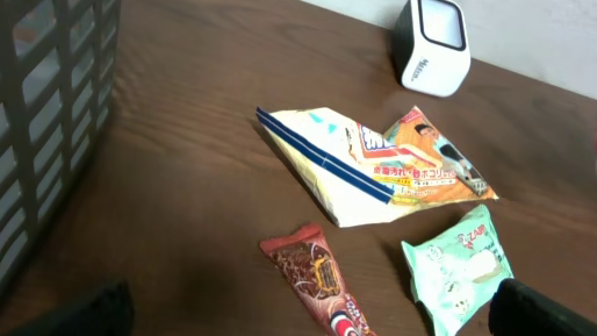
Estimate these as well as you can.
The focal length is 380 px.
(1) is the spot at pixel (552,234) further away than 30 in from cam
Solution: No.
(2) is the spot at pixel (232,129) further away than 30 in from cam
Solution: No.
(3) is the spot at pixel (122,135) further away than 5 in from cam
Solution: Yes.
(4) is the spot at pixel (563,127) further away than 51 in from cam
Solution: No.
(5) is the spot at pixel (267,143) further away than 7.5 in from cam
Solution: Yes.
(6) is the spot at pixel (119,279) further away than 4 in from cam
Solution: Yes.
